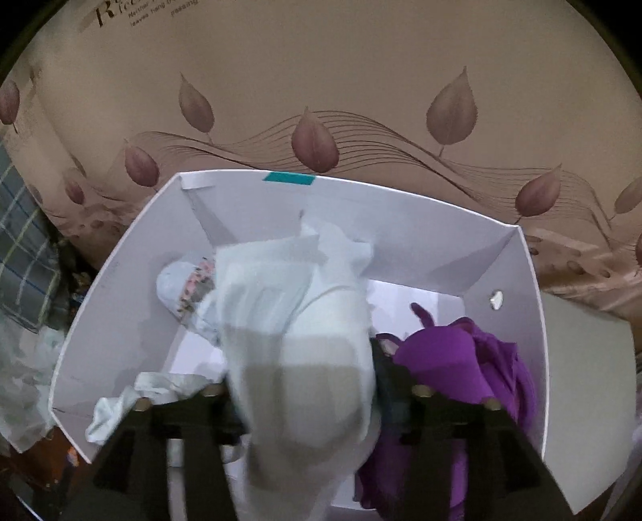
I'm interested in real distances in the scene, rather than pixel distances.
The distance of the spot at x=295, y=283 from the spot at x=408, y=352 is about 74 millimetres.
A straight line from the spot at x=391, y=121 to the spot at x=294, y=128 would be 109 millimetres long.
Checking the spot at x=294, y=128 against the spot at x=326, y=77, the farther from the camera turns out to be the spot at x=294, y=128.
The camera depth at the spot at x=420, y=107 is 187 millimetres.
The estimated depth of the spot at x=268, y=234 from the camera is 229 millimetres.
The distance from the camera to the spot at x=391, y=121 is 213 millimetres.
